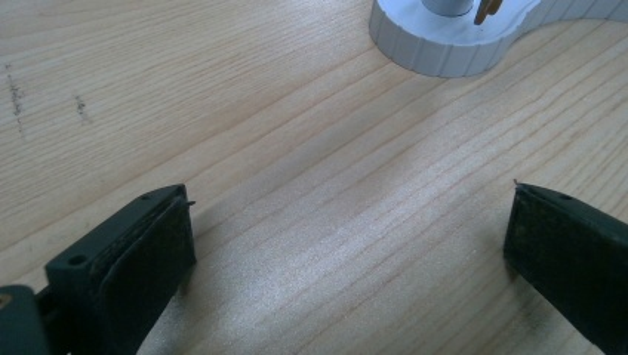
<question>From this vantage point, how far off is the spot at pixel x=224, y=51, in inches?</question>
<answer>That's 5.2 inches.</answer>
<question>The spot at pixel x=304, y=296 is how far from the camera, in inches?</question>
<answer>The camera is 3.5 inches from the spot at pixel x=304, y=296.</answer>
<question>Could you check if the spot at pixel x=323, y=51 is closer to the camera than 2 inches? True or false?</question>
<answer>False</answer>
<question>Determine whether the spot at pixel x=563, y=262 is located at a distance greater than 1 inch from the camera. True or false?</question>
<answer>True</answer>
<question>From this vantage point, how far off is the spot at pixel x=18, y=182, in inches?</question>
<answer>It's 4.2 inches away.</answer>
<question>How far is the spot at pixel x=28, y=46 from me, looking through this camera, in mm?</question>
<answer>Its depth is about 134 millimeters.</answer>
